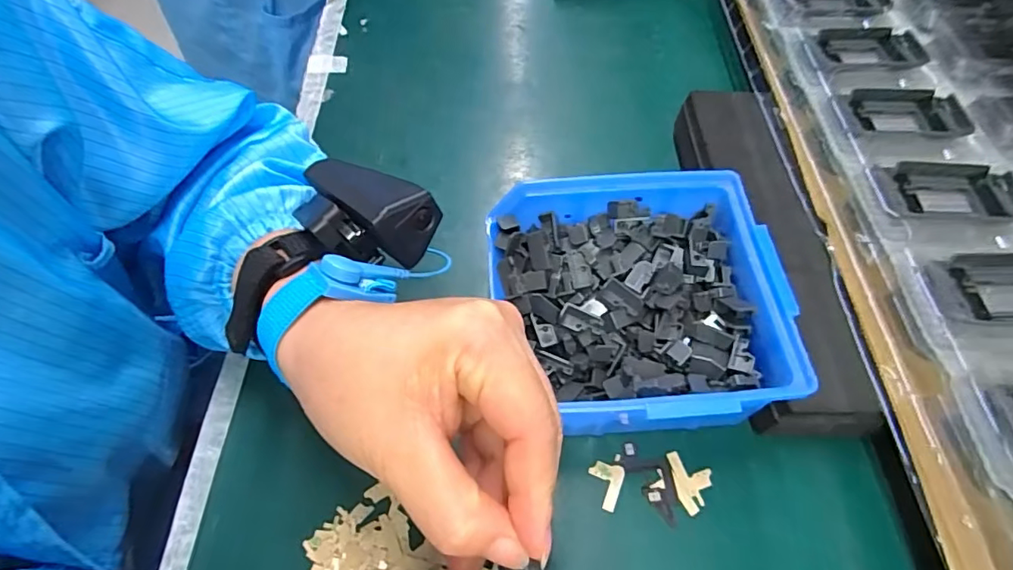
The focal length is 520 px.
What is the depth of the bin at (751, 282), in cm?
26.5
